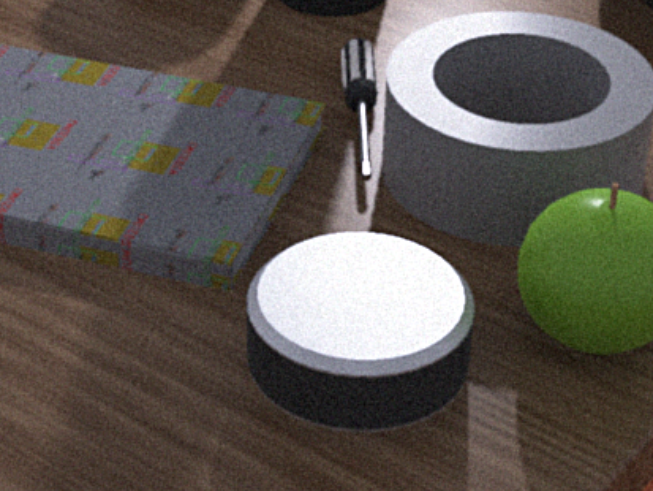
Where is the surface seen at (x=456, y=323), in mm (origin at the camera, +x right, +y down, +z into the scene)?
(47, 29, 647)

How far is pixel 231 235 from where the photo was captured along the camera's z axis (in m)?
0.724

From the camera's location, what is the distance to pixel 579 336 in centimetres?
66.7

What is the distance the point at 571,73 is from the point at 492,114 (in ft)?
0.144

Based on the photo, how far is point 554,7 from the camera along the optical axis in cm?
91.5

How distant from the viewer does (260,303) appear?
654 mm

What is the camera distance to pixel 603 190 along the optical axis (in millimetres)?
679

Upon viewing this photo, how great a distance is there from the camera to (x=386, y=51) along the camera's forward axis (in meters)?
0.875

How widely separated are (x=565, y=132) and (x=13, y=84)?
0.852 feet

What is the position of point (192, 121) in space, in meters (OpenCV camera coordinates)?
(-0.061, -0.056, 0.793)

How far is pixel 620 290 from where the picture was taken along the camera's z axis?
0.653 metres

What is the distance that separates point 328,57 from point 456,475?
29.7 cm

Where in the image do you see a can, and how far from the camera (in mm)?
[359,331], 642 mm

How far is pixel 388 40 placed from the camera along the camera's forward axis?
0.884 m
